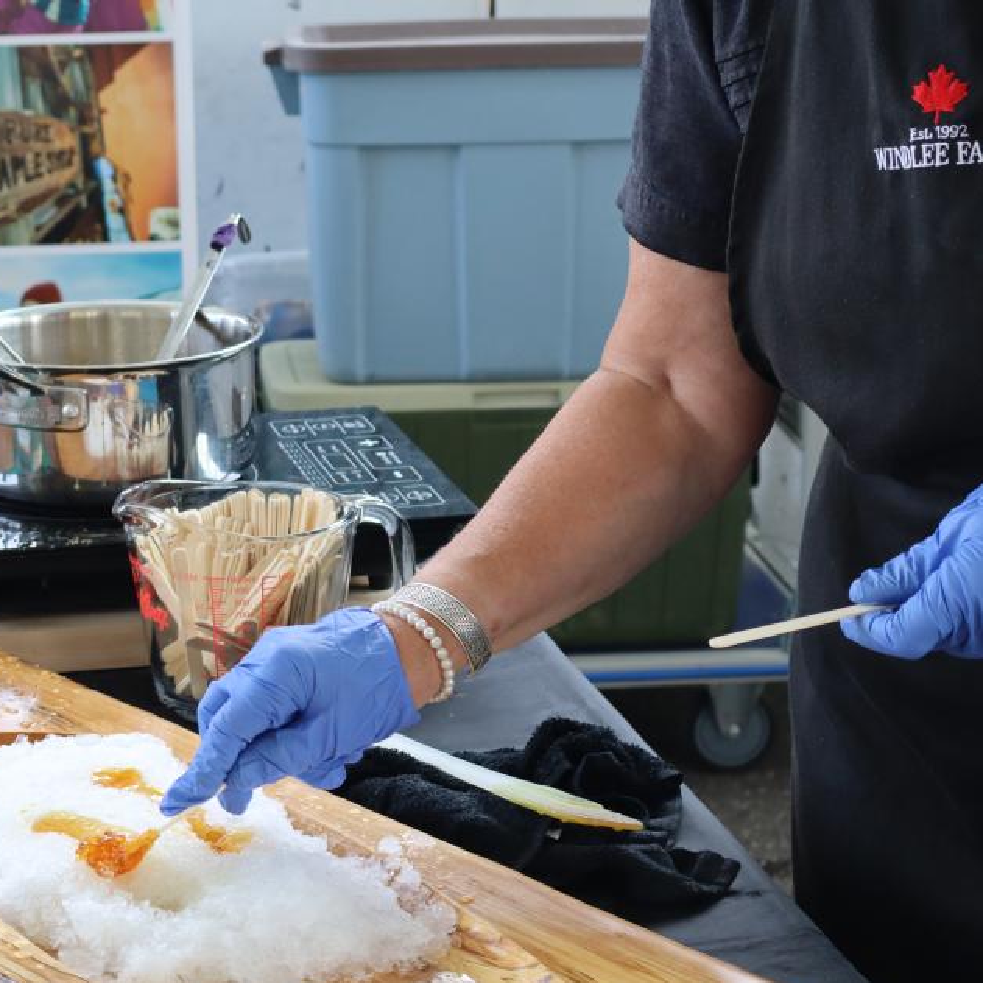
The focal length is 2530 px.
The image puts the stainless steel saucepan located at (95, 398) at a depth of 1.8 meters.
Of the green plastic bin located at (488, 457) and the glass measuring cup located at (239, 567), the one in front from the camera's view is the glass measuring cup.
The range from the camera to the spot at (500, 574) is 1.6 meters.
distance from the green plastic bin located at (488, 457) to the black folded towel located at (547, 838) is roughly 1.4 meters
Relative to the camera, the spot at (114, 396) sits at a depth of 1.8 meters.
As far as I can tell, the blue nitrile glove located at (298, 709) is 1.5 meters from the camera.
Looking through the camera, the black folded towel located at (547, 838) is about 1.5 meters away.
